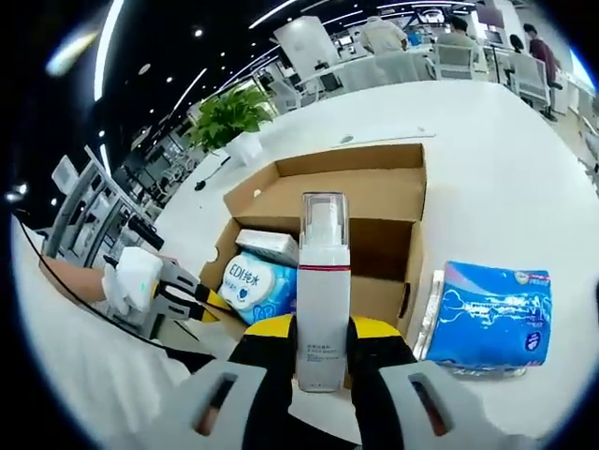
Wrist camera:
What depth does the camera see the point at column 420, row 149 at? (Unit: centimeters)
approx. 25.2 cm
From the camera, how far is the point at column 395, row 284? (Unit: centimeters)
approx. 22.7 cm
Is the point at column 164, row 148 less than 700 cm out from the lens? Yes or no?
yes
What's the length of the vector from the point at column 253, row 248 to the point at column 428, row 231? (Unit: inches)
approx. 10.5 in
